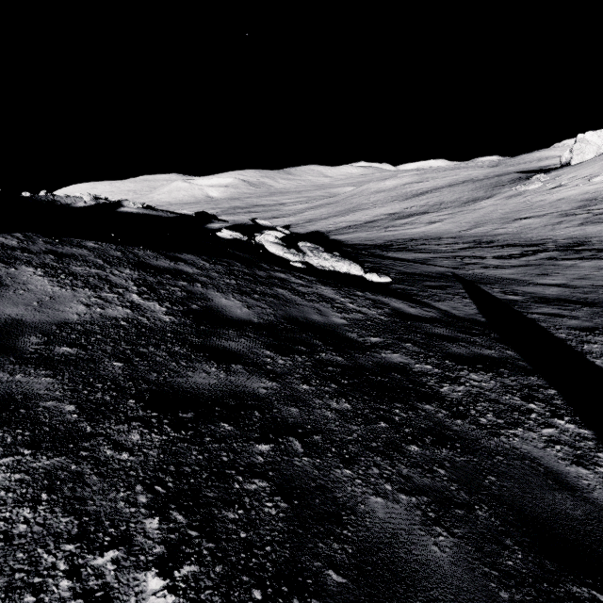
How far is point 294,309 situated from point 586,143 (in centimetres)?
4611

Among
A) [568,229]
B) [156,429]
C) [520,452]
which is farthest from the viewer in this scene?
[568,229]

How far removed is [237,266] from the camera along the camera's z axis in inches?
306

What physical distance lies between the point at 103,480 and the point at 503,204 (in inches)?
1462

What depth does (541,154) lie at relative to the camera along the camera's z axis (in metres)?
70.8

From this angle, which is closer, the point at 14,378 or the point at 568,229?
the point at 14,378

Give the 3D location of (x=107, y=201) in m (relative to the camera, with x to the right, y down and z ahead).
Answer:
(-17.68, -9.16, 27.53)

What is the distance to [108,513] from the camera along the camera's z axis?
1705 millimetres

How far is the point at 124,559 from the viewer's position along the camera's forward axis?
152cm

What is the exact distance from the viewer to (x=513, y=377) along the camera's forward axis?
14.5ft

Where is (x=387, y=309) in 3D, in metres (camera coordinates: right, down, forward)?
(2.03, 0.19, 7.09)

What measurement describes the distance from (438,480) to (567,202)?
32.4m

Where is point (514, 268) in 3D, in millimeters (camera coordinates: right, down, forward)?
(9760, -1530, 13789)

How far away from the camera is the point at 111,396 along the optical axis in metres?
2.63

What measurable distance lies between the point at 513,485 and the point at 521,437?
89cm

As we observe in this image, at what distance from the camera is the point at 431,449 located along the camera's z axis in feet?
9.19

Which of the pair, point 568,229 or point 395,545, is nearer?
point 395,545

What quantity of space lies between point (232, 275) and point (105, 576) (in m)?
5.84

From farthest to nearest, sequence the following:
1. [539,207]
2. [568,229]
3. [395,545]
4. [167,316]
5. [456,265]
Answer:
[539,207]
[568,229]
[456,265]
[167,316]
[395,545]

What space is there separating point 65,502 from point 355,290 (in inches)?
275

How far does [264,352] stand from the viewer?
159 inches

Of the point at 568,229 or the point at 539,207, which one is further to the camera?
the point at 539,207

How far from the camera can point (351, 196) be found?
253 ft
